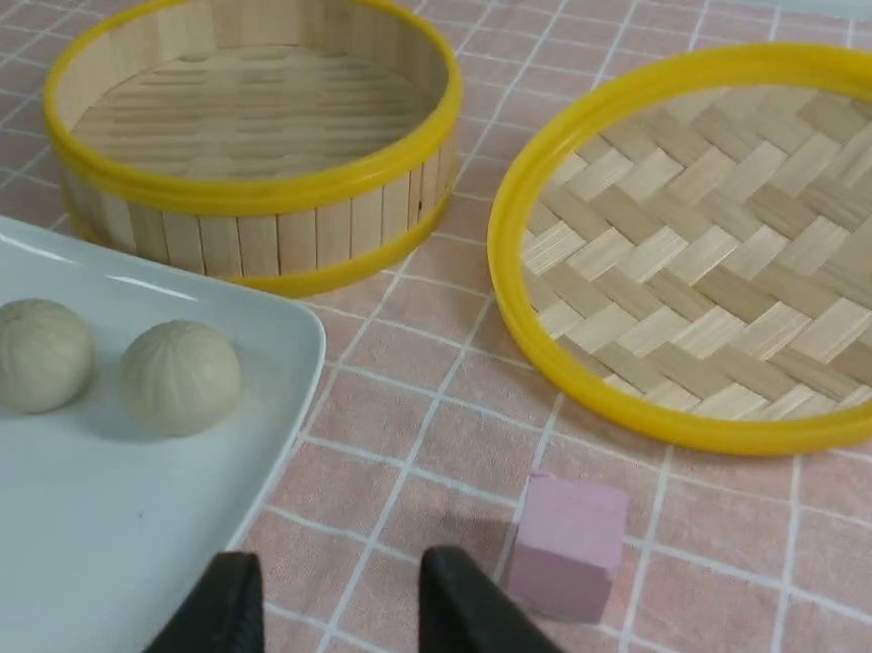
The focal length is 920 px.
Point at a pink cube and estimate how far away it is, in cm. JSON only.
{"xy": [563, 563], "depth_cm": 31.2}
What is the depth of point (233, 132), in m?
0.523
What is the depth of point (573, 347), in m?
0.420
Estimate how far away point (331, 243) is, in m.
0.446
